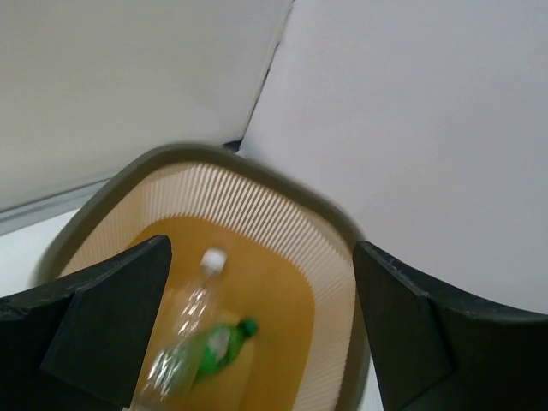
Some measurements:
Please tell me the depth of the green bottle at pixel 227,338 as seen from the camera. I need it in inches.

18.6 inches

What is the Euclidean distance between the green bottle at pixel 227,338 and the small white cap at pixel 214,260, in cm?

11.7 centimetres

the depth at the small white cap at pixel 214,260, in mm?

447 millimetres

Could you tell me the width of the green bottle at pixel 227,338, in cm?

4.6 centimetres

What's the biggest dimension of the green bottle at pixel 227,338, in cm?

10.1 centimetres

